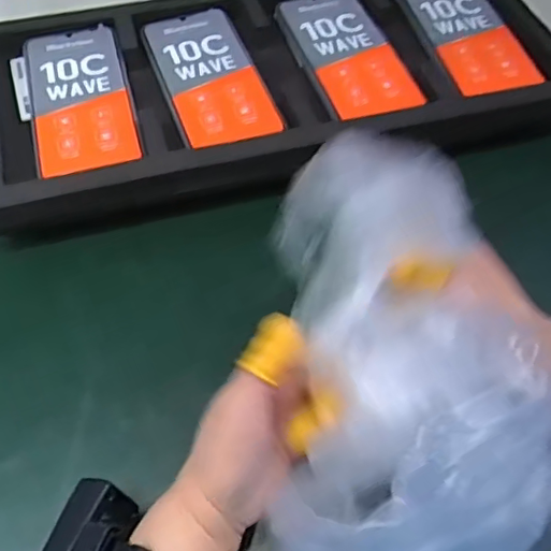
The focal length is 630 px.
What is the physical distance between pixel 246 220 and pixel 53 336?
155 mm

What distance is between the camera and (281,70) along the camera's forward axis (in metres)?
0.52

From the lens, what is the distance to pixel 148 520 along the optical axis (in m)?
0.31

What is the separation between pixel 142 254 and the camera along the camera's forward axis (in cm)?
45.0

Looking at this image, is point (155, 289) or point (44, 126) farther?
point (44, 126)

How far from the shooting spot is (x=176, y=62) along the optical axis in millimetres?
525

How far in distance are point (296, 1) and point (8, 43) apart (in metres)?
0.26

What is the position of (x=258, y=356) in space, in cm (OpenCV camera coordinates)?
(-0.9, 4.0, 31.1)

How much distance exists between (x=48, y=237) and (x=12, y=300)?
0.05 m

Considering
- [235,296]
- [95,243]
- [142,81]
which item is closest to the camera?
[235,296]

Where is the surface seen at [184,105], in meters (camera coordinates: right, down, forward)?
(-0.073, -0.136, 0.499)

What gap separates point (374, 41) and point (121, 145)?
234 mm

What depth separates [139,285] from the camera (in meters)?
0.44

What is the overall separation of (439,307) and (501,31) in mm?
344

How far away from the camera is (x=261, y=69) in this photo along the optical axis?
0.52 meters

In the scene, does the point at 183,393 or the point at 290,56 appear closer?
the point at 183,393

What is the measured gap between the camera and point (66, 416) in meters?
0.41

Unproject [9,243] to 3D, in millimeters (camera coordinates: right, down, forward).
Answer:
(-199, -24, 468)

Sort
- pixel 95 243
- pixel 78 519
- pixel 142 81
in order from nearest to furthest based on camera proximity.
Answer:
pixel 78 519, pixel 95 243, pixel 142 81

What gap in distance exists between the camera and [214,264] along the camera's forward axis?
1.370 ft

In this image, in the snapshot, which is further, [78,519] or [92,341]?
[92,341]

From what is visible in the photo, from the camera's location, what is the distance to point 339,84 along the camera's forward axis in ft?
1.68

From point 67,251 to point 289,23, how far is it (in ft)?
0.92
